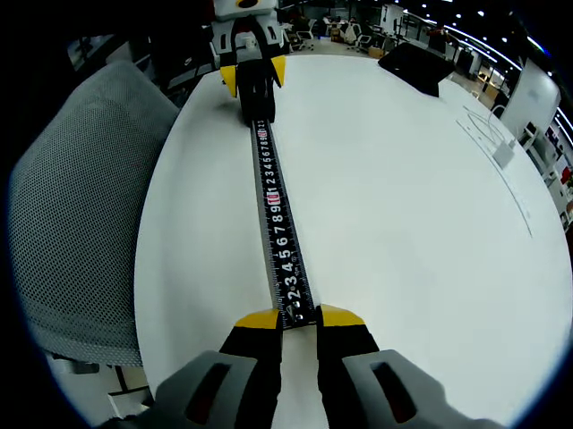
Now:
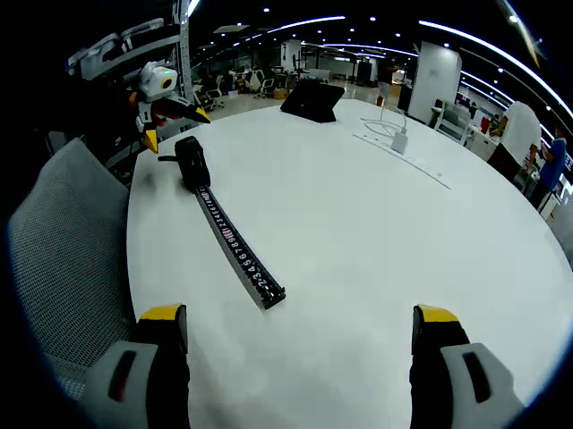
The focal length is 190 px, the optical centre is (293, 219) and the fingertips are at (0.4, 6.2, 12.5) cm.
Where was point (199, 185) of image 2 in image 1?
[258, 119]
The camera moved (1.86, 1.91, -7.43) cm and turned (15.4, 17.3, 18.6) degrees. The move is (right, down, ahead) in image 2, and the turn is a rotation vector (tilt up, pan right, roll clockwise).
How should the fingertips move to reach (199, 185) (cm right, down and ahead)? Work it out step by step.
In image 1: (258, 119)
Lens distortion: too large to triangulate
Estimated depth ≈ 28.6 cm
Right of the camera ≈ -15.8 cm
Down from the camera ≈ -5.7 cm
From the fingertips = (right, down, depth) - fingertips = (-15.8, -5.7, 28.6) - (0.4, 6.2, 12.5) = (-16.2, -11.9, 16.1) cm
Would closing now pinch that exact spot? no
